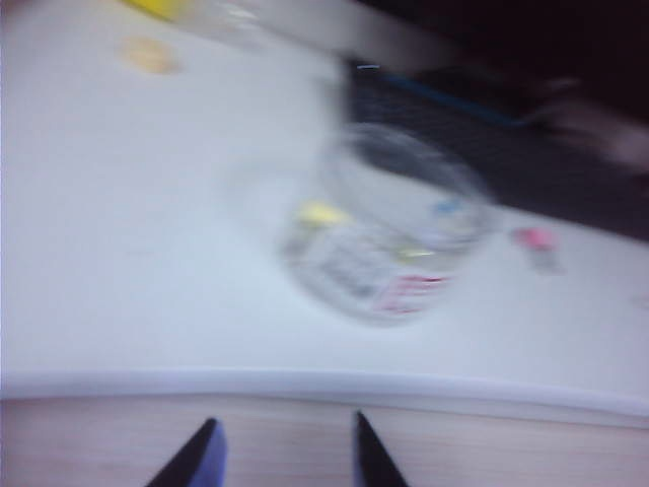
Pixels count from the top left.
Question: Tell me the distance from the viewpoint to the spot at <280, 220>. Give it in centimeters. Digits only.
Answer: 27.7

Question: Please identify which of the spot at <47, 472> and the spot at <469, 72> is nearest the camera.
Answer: spot at <47, 472>

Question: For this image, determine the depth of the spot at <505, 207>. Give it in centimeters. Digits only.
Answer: 43.4

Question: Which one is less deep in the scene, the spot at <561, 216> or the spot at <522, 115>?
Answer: spot at <561, 216>

